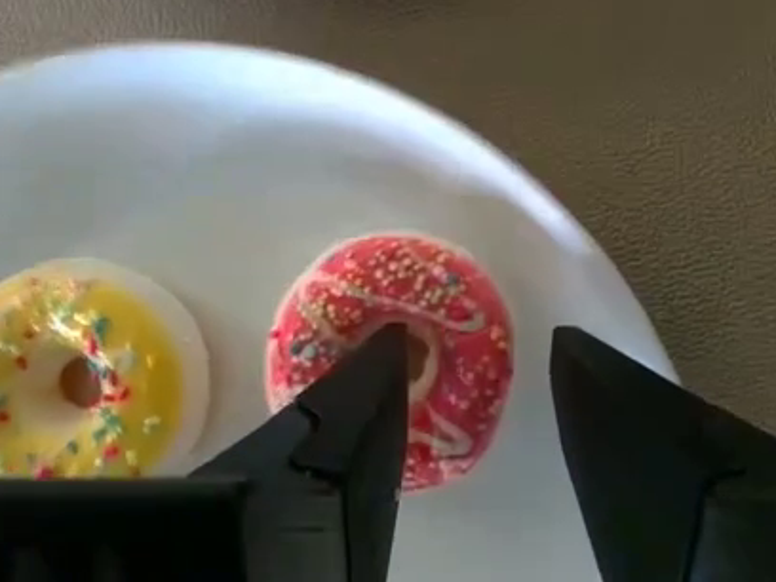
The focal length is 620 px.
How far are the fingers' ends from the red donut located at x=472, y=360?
0.4 centimeters
